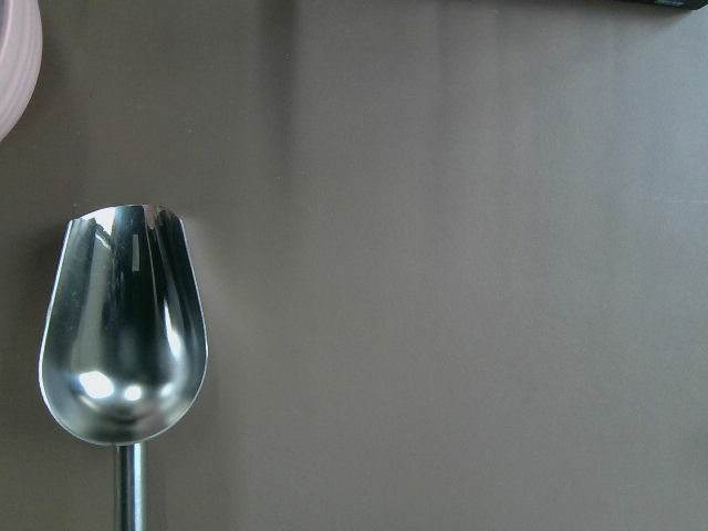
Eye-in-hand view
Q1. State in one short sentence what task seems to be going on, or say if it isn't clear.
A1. It isn't clear, as the scoop is just lying on a plain surface with nothing being scooped.

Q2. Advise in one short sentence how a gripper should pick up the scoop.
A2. Grasp it by its thin straight handle and keep the bowl level.

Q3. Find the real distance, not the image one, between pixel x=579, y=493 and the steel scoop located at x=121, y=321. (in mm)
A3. 350

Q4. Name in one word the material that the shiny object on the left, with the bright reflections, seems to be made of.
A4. Metal

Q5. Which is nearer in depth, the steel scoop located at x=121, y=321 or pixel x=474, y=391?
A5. steel scoop located at x=121, y=321

